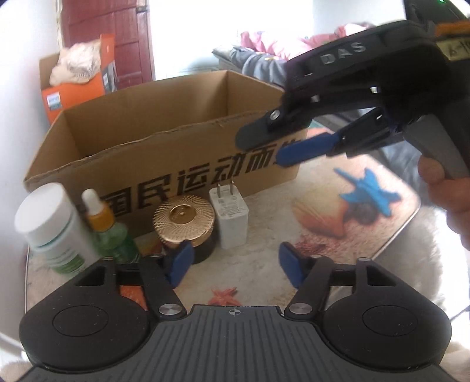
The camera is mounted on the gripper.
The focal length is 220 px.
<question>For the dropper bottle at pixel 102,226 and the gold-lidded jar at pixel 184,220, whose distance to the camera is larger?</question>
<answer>The gold-lidded jar, by depth.</answer>
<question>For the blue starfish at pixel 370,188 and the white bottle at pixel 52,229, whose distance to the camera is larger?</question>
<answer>The blue starfish, by depth.</answer>
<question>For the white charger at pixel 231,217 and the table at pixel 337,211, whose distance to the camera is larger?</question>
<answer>The table, by depth.</answer>
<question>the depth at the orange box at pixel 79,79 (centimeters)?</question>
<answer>Maybe 84.6cm.</answer>
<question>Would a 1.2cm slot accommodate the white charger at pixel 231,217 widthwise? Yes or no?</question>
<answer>No</answer>
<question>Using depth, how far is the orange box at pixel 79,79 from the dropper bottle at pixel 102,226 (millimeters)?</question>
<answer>Roughly 1213mm.</answer>
